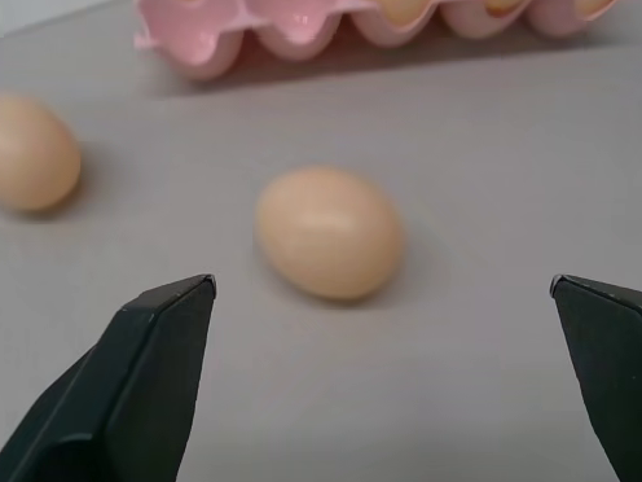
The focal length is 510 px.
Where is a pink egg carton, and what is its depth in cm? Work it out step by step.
Pixel: (297, 13)
Opposite edges: (141, 17), (598, 17)
Span in the image = 598 - 141 = 457 px
Real span ≈ 21.2 cm
Depth = focal length × real span / span in the image = 510 × 21.2 / 457 = 23.7 cm
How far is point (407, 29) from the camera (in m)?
0.228
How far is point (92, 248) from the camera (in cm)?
18.3
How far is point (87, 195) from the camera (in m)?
0.198
